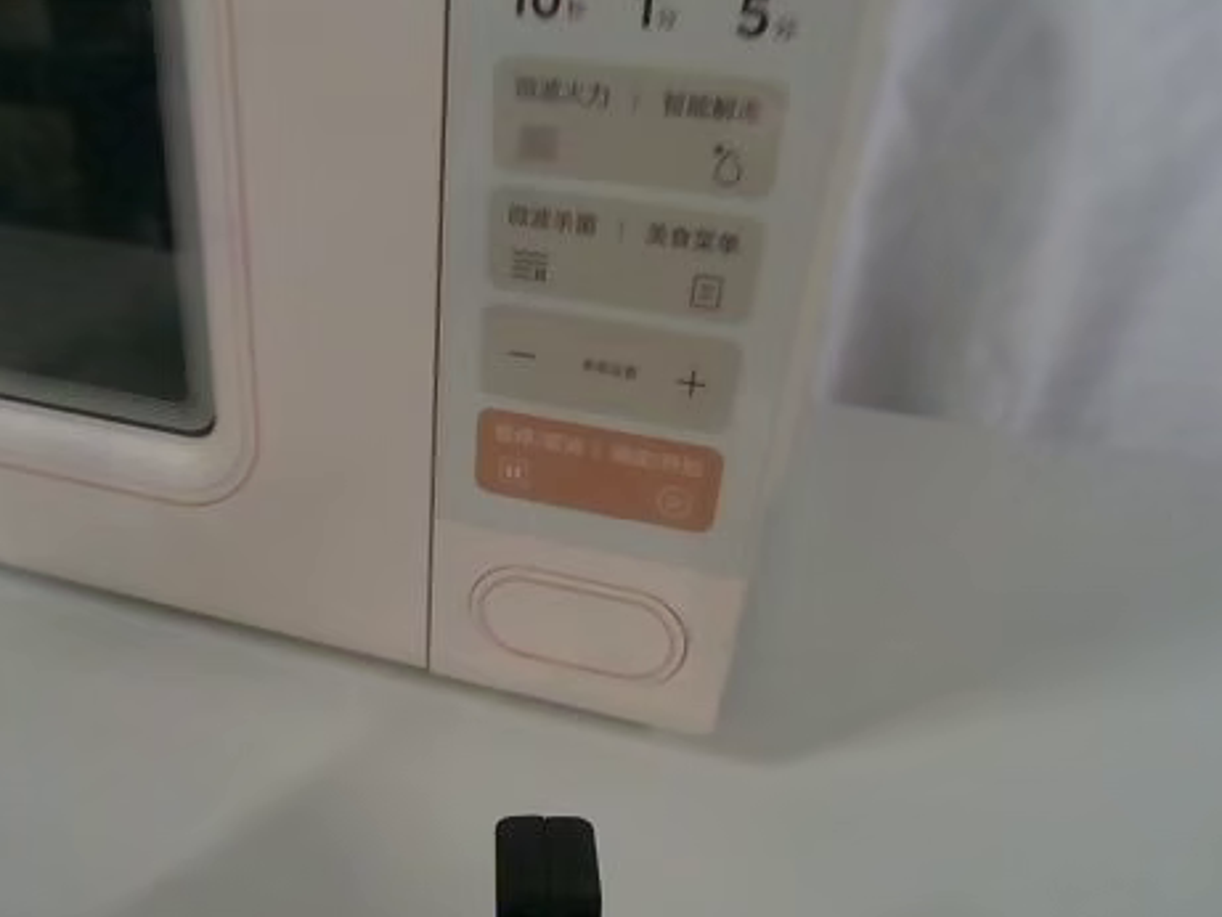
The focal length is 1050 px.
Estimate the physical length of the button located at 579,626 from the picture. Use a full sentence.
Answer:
In real life, the button located at 579,626 is about 5.7cm long.
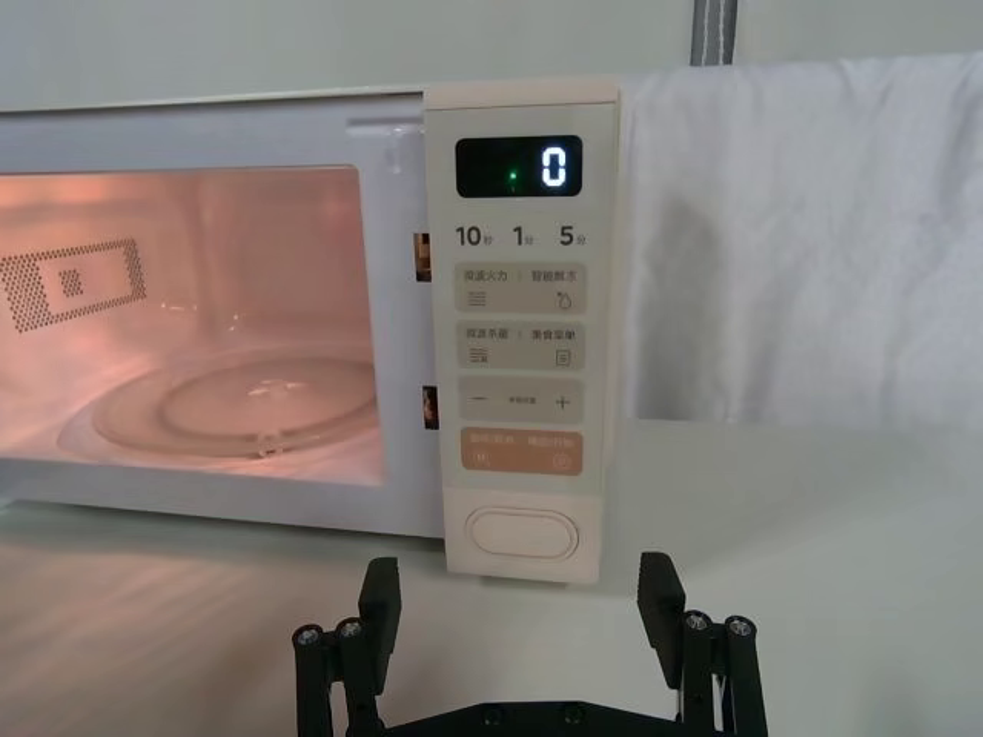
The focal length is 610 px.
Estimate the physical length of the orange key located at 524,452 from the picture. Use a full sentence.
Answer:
In real life, the orange key located at 524,452 is about 5.8cm long.
